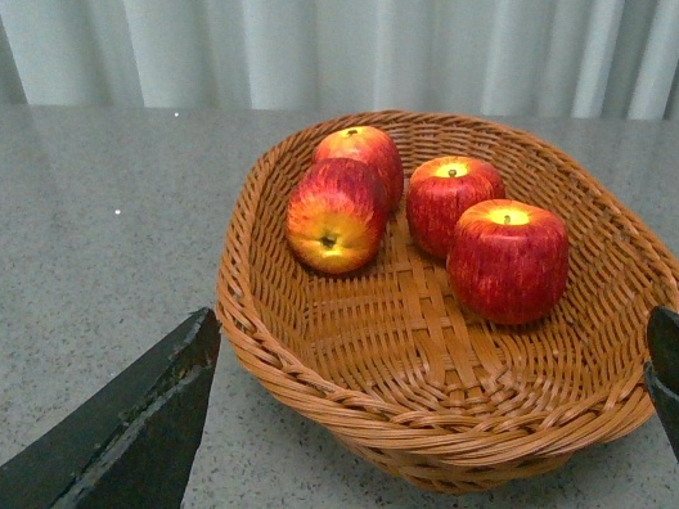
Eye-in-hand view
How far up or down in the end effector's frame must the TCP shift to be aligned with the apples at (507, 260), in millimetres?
Down by 91mm

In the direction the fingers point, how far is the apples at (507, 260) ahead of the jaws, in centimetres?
Approximately 14.6cm

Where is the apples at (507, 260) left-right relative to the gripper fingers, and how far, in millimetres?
Right by 60mm

